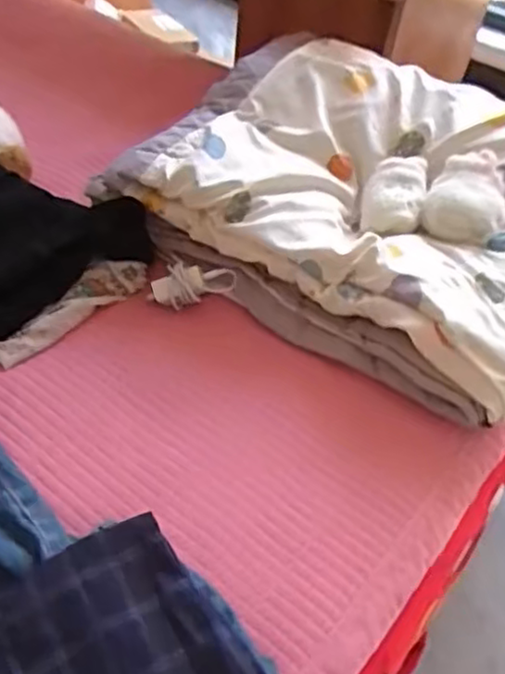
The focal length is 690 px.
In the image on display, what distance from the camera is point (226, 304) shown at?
835mm

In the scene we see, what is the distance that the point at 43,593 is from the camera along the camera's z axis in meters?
0.524

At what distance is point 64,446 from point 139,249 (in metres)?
0.263

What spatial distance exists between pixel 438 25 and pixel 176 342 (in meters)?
1.057

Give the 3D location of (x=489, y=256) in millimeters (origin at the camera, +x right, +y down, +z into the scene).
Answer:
(264, -89, 802)

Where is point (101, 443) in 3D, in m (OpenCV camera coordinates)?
(-0.159, 0.112, 0.710)

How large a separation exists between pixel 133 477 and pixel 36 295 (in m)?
0.243

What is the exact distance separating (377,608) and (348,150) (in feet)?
1.870

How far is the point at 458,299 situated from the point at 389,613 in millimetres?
321

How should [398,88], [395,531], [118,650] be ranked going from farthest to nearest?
[398,88], [395,531], [118,650]

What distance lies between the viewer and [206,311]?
83.4cm

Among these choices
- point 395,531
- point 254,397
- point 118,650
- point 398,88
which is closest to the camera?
point 118,650

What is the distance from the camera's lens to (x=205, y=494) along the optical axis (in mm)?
682

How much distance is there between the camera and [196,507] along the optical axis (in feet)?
2.208

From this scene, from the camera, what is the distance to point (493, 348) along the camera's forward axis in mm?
698

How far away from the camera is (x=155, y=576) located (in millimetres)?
541

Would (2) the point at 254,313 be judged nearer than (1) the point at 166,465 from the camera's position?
No

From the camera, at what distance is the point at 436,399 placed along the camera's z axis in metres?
0.731

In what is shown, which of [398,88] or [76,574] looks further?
[398,88]

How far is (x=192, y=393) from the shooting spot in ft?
2.513

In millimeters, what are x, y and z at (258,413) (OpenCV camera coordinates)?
(5, 84, 755)

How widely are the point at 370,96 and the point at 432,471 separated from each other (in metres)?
0.491
